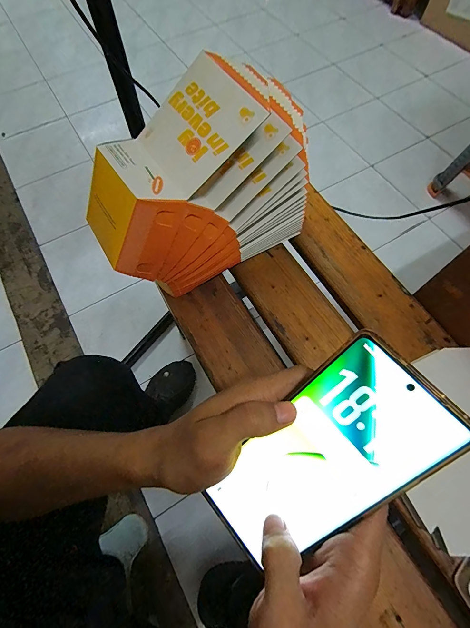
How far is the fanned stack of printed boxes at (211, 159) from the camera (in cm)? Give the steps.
Edge pixels: (199, 54), (199, 286)
Real size ≈ 27.6 cm
Size in pixels = 286 − 54 = 232 px
Focal length ≈ 300 px
Distance from the camera = focal length × real size ÷ size in pixels = 300 × 27.6 ÷ 232 = 35.7 cm
